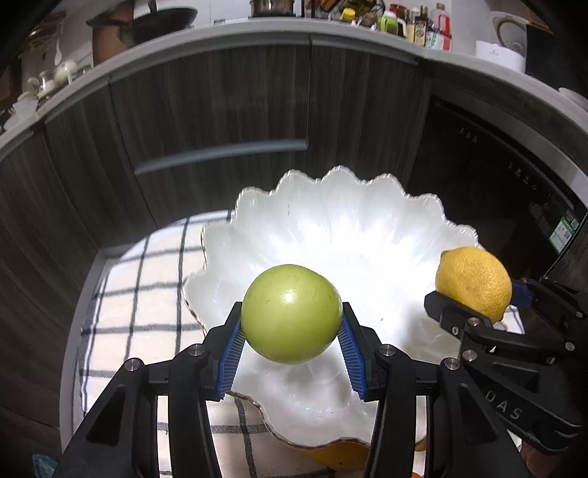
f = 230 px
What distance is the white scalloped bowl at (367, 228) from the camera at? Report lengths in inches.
10.9 in
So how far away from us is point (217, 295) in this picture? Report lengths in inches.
7.0 in
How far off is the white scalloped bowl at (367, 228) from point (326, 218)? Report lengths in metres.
0.055 m
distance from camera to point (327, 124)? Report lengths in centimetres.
61.9 cm
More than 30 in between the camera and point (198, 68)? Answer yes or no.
No
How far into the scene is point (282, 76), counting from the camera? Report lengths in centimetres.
49.1 cm
